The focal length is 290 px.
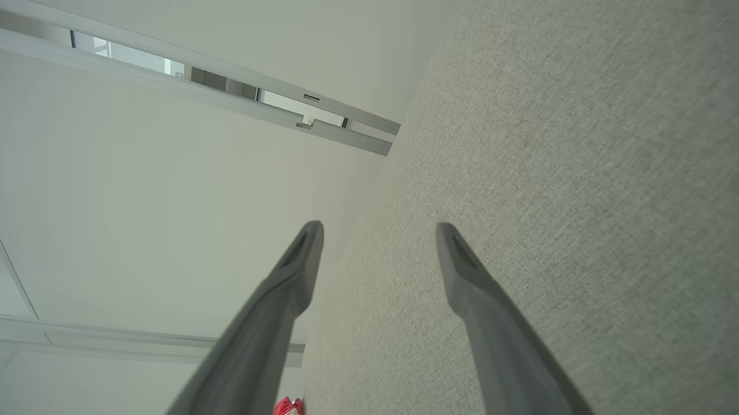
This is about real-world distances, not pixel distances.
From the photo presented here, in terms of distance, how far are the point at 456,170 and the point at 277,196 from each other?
0.65m

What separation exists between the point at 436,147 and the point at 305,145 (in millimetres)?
513

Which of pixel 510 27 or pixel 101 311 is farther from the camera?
pixel 101 311

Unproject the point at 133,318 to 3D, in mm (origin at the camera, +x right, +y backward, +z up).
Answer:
(-842, -989, -401)

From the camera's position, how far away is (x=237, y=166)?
738mm

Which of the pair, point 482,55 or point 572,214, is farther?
point 482,55

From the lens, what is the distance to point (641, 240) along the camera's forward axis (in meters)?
0.11

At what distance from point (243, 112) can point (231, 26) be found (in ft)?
0.58

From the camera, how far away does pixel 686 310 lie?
96 millimetres

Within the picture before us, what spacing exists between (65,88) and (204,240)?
47.9 centimetres

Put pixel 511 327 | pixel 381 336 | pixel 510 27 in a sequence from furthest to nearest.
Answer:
1. pixel 381 336
2. pixel 510 27
3. pixel 511 327

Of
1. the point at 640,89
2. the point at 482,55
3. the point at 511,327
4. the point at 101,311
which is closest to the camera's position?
the point at 511,327

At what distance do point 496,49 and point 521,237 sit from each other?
15.7cm

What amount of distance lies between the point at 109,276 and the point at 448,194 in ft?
3.69

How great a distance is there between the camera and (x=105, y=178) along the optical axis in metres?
0.71

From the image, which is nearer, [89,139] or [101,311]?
[89,139]

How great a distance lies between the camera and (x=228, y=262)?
916 millimetres

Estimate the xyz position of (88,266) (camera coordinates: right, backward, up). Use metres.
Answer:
(-0.872, -0.848, -0.185)

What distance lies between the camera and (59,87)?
578 mm

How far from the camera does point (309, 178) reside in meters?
0.78

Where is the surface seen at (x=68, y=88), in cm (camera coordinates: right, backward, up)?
(-65.2, -58.2, 25.7)

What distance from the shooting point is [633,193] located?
119 mm

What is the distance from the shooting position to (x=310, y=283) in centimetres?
9.0
